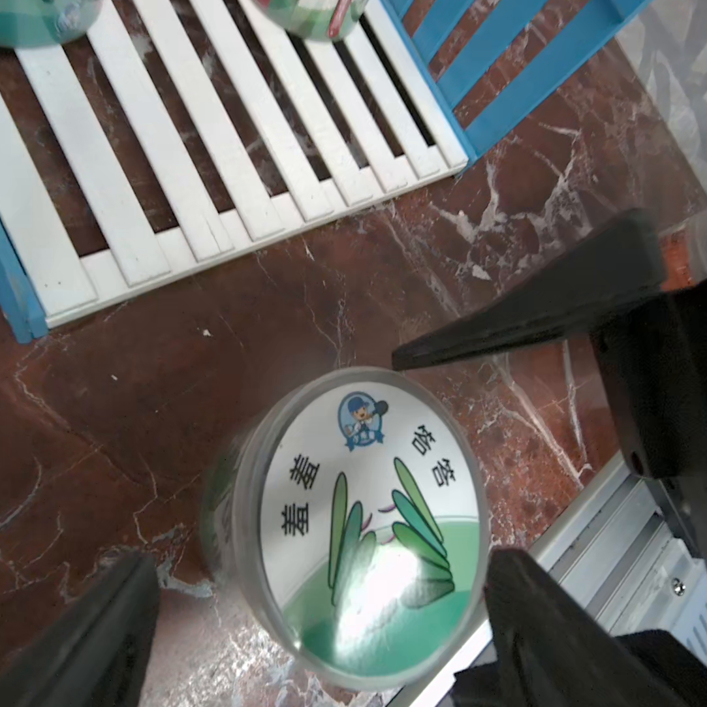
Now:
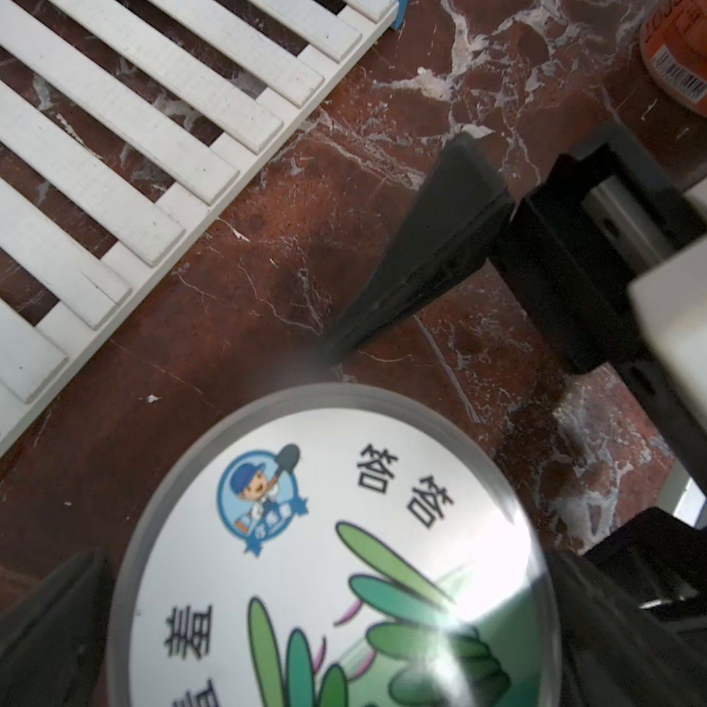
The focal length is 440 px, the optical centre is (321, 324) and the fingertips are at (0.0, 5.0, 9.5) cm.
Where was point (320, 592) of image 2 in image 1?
[376, 489]
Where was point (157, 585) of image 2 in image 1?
[294, 436]
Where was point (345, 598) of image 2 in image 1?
[387, 499]
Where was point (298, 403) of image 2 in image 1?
[391, 380]
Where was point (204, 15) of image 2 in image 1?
[346, 93]
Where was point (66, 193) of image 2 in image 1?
[208, 149]
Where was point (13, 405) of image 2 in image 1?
[118, 282]
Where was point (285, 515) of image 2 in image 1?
[371, 437]
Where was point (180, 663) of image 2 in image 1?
[294, 485]
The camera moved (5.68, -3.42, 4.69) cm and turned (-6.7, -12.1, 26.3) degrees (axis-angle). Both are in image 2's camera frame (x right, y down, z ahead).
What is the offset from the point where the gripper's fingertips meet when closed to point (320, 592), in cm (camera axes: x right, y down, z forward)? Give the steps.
Same point in image 1: (376, 489)
Lens distortion: small
Corrected for the turn = (376, 489) rotated by (6.7, 12.1, -26.3) degrees = (528, 379)
Disparity in y = 379 − 592 = -213 px
Pixels from centre = 379 − 324 = 55 px
Depth = (focal length × move down − pixels from centre × move ahead) / disparity = (440 × (-3.42) − 55 × 4.69) / (-213) = (-1504.8 − 257.95) / (-213) = -1762.75 / (-213) = 8.3 cm
Right of the camera ≈ 0.0 cm
Down from the camera ≈ 4.7 cm
From the fingertips = (right, down, depth) − fingertips = (0.0, 4.7, 8.3) − (0.0, 5.0, 9.5) = (0.0, -0.3, -1.2) cm
Between the fingers? yes
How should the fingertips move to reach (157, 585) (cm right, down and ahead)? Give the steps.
Same point in image 1: (294, 436)
Lens distortion: small
Corrected for the turn = (294, 436) rotated by (6.7, 12.1, -26.3) degrees = (425, 365)
Disparity in x = 425 − 157 = 268 px
Pixels from centre = 425 − 321 = 104 px
Depth = (focal length × move right − pixels from centre × move ahead) / disparity = (440 × 5.68 − 104 × 4.69) / 268 = (2499.2 − 487.76) / 268 = 2011.44 / 268 = 7.5 cm
Right of the camera ≈ -2.8 cm
Down from the camera ≈ 4.2 cm
From the fingertips = (right, down, depth) − fingertips = (-2.8, 4.2, 7.5) − (0.0, 5.0, 9.5) = (-2.8, -0.8, -2.0) cm
Between the fingers? maybe
